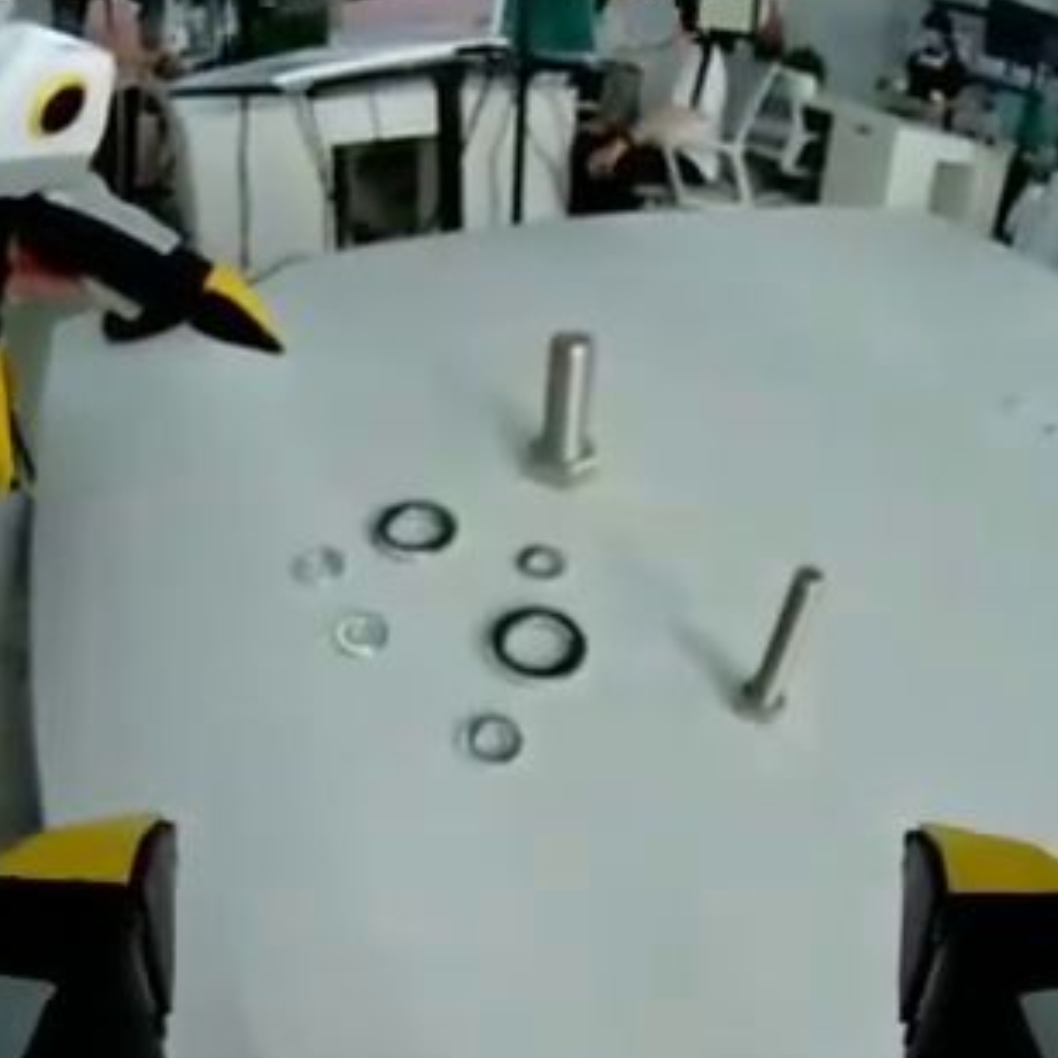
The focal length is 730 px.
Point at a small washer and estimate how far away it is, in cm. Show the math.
Pixel: (535, 642)
Endpoints: (491, 644), (584, 644)
Size in the image = 584 - 491 = 93 px
Real size: about 3.3 cm
Depth = focal length * real size / size in the image = 730 * 3.3 / 93 = 25.9 cm
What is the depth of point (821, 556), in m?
0.295
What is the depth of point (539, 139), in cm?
190.9
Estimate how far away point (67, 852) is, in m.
0.089
